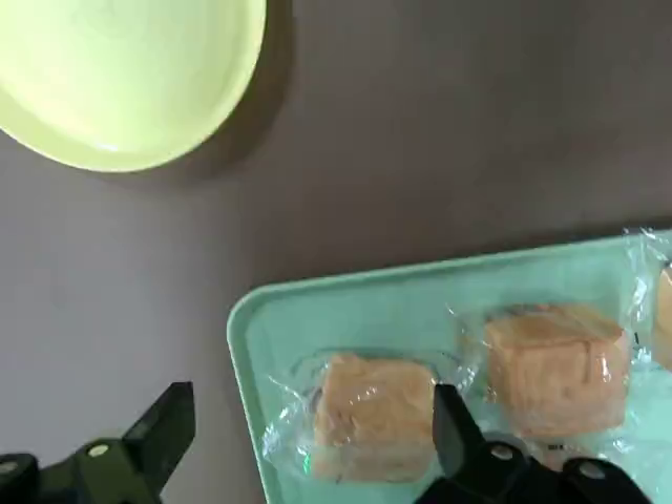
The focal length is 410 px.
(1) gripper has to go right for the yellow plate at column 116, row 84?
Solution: no
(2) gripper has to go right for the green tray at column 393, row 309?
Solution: yes
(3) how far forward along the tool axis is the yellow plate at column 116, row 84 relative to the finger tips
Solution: 10.3 cm
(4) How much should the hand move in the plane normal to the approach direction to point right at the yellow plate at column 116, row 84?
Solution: left by 12.7 cm, up by 14.3 cm
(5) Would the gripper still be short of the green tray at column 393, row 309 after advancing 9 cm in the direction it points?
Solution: yes
